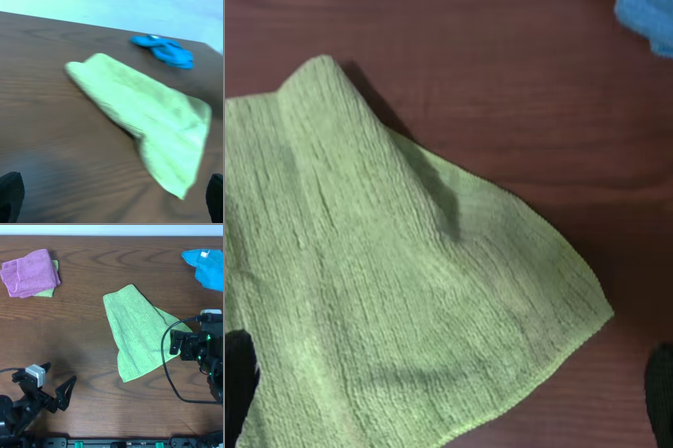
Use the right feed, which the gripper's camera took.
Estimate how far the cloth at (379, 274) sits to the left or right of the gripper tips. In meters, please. The left/right gap between the gripper fingers and the cloth at (379, 274) measures 0.048 m to the left.
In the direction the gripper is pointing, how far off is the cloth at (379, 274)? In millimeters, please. Projected onto the approach axis, the distance from the fingertips to the cloth at (379, 274) comes to 162 mm.
